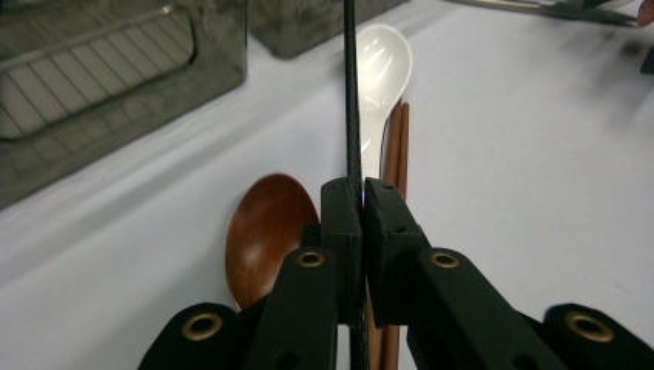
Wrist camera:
* **the spot at pixel (139,80) camera depth:** 14.4 cm
* **measured depth of the spot at pixel (122,315):** 13.2 cm
* **3D distance between the spot at pixel (475,228) and the spot at pixel (446,228):** 1.8 cm
* **the spot at pixel (195,216) z distance from camera:** 15.7 cm
* **the spot at pixel (620,318) distance from lens:** 17.4 cm
* **the spot at pixel (475,228) observed depth:** 18.3 cm
